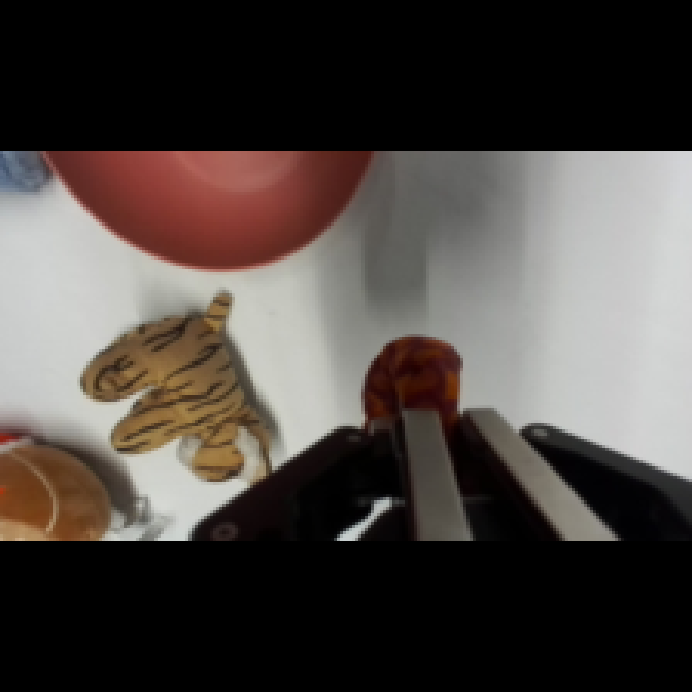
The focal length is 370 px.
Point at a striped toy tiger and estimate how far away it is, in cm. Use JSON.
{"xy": [174, 387], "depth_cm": 23.0}
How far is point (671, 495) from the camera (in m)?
0.081
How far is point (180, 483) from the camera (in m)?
0.320
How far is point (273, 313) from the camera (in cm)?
26.7
